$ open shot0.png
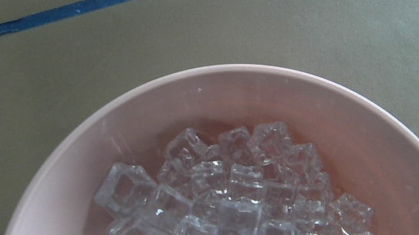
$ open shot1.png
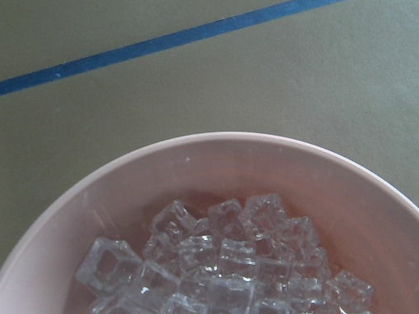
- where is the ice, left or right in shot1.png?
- left
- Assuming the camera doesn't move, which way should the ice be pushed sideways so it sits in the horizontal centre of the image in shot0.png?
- right
